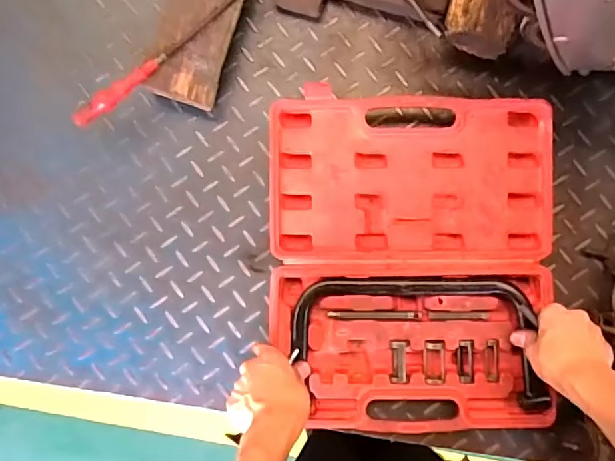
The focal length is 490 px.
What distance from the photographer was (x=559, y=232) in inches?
23.84

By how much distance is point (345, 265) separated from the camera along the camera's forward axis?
599 millimetres

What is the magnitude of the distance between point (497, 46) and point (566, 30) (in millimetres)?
98

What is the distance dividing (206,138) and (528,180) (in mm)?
406

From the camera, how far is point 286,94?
2.081 ft

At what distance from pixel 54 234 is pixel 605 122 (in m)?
0.72

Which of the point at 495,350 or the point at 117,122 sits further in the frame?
the point at 117,122

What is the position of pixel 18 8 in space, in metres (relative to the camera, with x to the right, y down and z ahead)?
(-0.384, -0.296, 0.681)

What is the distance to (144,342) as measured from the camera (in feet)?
2.11

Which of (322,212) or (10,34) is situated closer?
(322,212)

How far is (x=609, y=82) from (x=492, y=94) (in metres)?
0.14

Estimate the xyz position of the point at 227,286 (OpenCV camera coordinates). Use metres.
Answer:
(-0.101, 0.071, 0.635)

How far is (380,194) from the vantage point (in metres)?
0.60

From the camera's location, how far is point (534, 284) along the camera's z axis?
0.59m

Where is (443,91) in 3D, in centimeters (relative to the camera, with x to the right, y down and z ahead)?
(17.6, -17.9, 62.5)

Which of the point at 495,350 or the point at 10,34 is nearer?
the point at 495,350

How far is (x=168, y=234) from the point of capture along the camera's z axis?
0.64 m

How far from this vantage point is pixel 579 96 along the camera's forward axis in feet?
1.98

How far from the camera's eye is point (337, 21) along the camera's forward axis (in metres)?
0.63

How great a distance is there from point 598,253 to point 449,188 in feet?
0.68
